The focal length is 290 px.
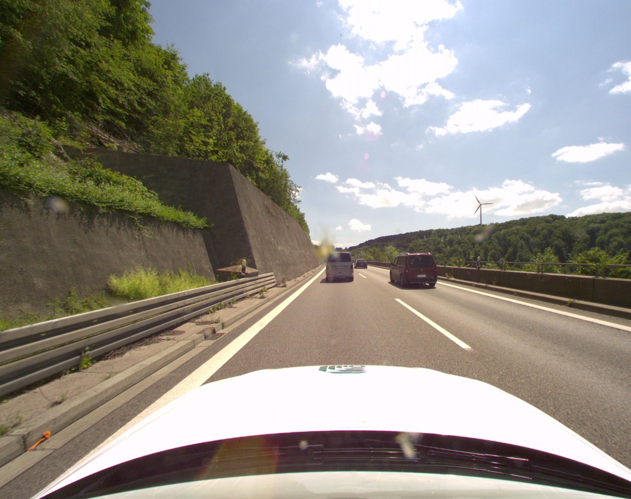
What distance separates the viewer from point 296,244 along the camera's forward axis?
28.2 metres

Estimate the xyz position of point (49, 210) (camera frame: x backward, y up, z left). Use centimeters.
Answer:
(-596, 73, 507)

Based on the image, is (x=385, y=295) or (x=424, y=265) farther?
(x=424, y=265)

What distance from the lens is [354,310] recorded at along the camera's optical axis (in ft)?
26.9

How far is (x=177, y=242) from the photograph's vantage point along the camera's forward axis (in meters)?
9.98

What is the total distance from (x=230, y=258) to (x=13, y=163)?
7.67 meters

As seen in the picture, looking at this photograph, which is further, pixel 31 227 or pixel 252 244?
pixel 252 244

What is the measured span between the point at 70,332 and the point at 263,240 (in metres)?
11.9

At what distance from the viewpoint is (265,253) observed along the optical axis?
49.3ft

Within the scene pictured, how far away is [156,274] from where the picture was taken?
25.2 ft

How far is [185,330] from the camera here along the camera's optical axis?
5.89 meters

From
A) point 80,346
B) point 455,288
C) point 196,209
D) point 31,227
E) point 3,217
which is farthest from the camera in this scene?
point 455,288

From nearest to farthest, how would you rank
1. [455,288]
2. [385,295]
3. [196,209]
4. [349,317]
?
1. [349,317]
2. [385,295]
3. [196,209]
4. [455,288]

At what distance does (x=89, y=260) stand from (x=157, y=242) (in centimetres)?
258

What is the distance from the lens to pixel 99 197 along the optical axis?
700 cm

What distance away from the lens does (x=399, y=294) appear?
39.3 ft

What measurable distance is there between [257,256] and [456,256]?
2646 cm

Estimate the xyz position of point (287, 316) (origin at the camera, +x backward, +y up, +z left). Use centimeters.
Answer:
(-778, -178, 72)

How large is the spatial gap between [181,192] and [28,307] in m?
8.56

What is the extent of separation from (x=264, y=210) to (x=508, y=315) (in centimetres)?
1448

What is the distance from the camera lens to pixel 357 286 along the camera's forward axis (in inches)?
600

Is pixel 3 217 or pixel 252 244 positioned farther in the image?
pixel 252 244

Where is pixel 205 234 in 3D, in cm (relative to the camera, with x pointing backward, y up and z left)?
(-1242, 61, 455)
